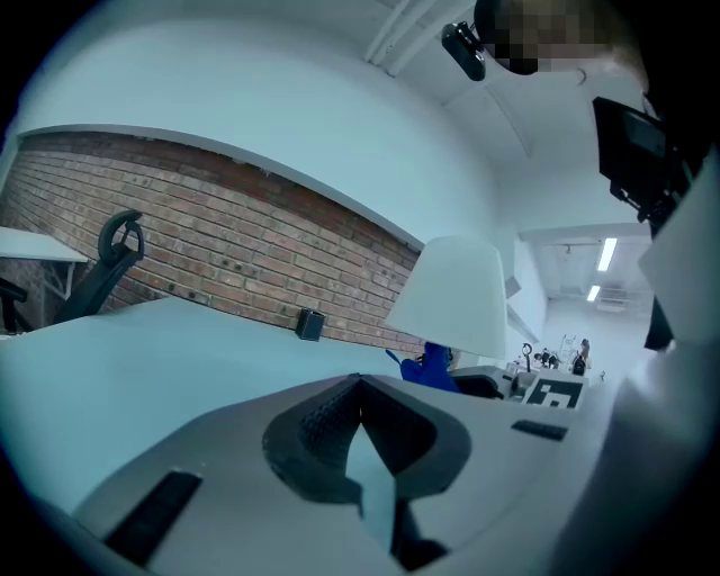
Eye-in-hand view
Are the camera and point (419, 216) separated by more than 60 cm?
Yep
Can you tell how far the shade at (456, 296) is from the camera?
21.5 cm
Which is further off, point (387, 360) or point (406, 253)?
Point (406, 253)
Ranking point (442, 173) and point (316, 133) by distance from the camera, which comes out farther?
Point (442, 173)
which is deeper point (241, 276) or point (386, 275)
Point (386, 275)
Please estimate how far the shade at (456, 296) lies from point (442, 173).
132.6 cm
